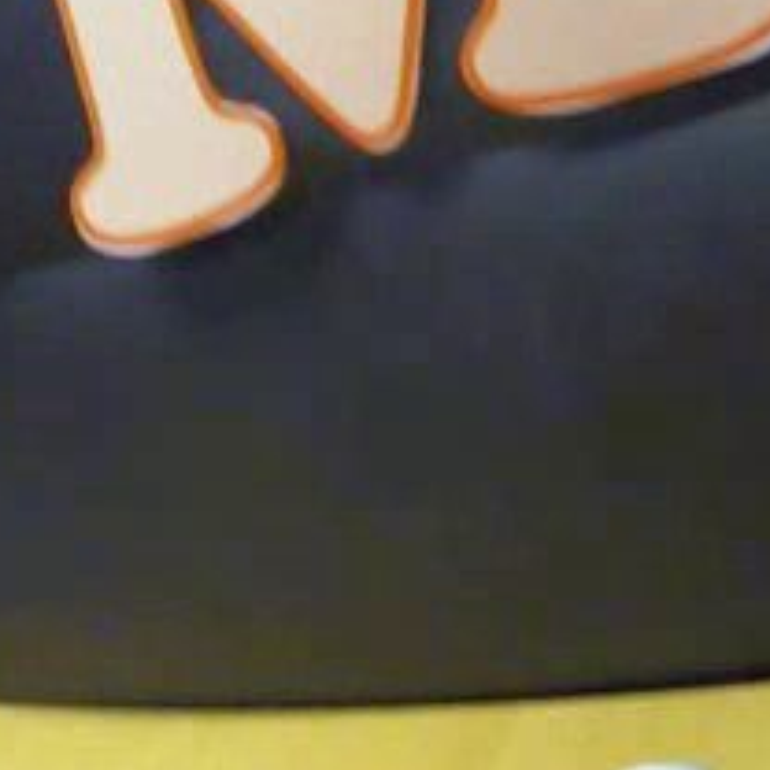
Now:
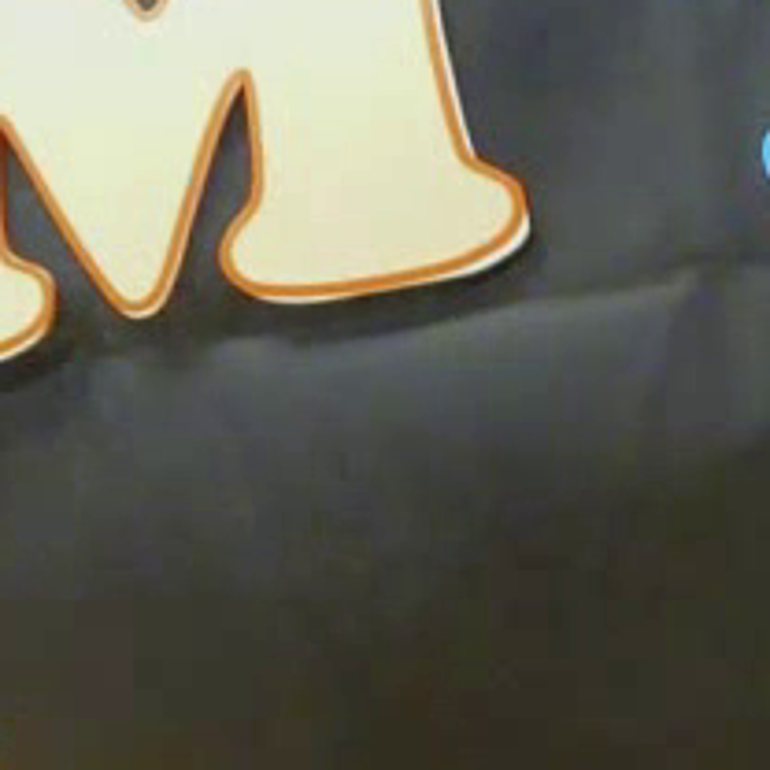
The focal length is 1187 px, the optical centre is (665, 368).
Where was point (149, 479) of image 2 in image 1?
[427, 317]
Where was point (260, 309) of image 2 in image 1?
[519, 122]
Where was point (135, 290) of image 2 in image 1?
[372, 120]
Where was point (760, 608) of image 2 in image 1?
out of view
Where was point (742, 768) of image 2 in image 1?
out of view
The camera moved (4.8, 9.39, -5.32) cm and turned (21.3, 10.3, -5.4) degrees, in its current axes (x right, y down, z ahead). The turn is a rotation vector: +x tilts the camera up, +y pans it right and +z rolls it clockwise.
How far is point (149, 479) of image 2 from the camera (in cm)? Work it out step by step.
In image 1: (427, 317)
Lens distortion: too large to triangulate
Depth by eye ≈ 57.1 cm
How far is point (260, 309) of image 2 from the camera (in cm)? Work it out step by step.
In image 1: (519, 122)
Lens distortion: too large to triangulate
Depth by eye ≈ 57.8 cm
